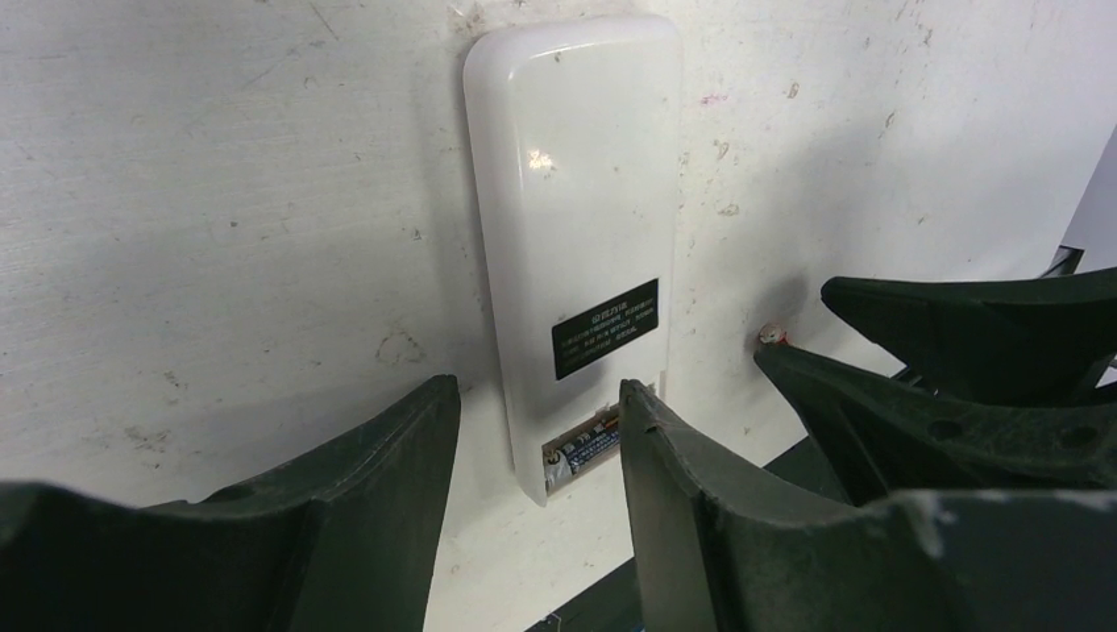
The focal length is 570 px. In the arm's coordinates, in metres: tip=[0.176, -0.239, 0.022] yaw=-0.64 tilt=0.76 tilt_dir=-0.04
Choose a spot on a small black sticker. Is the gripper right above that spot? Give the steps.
Small black sticker: at (592, 335)
Spot straight below the gripper: (535, 387)
Offset right in the image ~ 0.017 m
Offset up in the image ~ 0.010 m
Image right, in the arm's axes = (cos(yaw), sin(yaw)) = (cos(-0.64), sin(-0.64)) = (0.802, -0.597)
Image up, in the arm's axes = (-sin(yaw), cos(yaw)) = (0.597, 0.802)
Move = offset right * image right + offset up * image up = 0.017 * (0.802, -0.597) + 0.010 * (0.597, 0.802) = (0.020, -0.002) m
Target = tip + move = (0.176, -0.239) + (0.020, -0.002) = (0.196, -0.241) m
Length of the move = sqrt(0.020**2 + (-0.002)**2) = 0.02010 m
Lined up (within 0.02 m)? 0.02010 >= 0.02, so no
